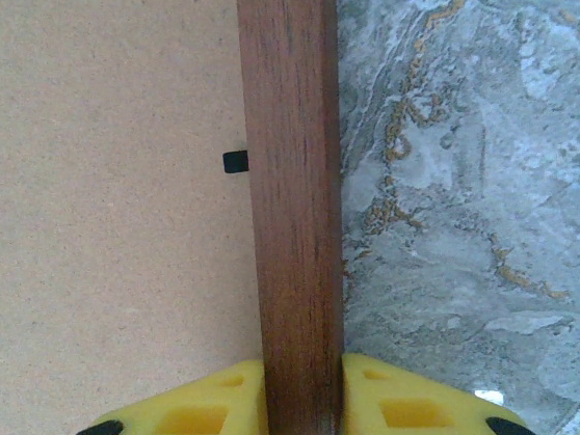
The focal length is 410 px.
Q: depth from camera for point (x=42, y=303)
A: 0.119 meters
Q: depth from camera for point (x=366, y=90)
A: 0.082 meters
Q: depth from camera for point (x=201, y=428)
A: 0.072 meters
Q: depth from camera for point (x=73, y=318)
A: 0.118 meters
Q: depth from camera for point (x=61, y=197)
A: 0.110 meters
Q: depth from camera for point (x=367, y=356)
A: 0.088 meters
